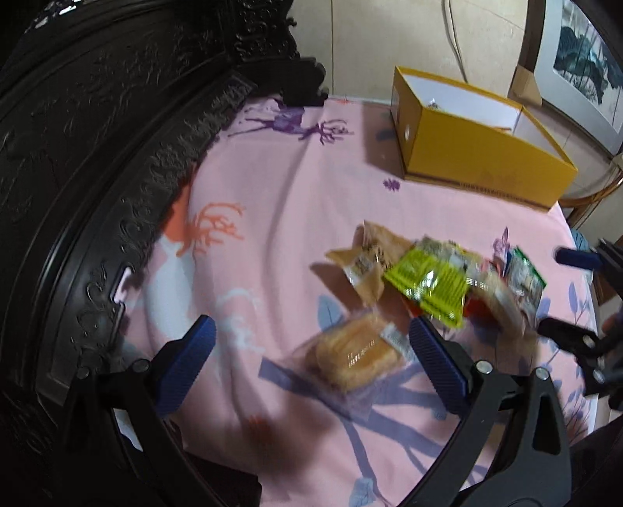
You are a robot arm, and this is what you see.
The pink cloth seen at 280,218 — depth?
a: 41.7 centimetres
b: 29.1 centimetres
b
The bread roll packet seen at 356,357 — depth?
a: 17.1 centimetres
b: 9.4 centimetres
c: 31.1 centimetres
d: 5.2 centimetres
a
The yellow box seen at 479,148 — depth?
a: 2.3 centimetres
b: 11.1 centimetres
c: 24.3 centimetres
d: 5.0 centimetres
c
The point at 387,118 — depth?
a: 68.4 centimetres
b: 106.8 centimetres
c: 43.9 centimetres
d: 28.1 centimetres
c
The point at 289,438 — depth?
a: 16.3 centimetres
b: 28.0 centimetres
a
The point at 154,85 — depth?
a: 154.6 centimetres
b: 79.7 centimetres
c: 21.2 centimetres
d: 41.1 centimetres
c
